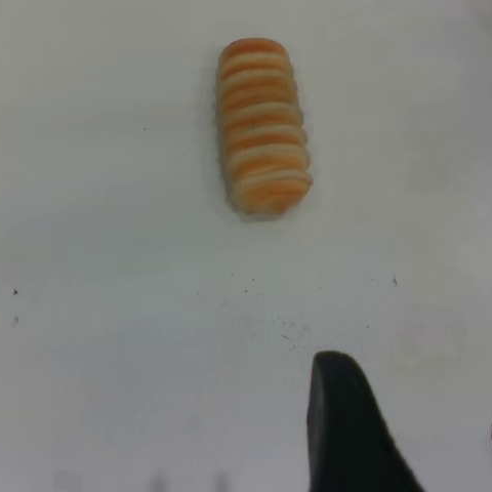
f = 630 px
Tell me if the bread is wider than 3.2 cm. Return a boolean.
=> True
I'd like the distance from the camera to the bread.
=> About 46.3 cm.
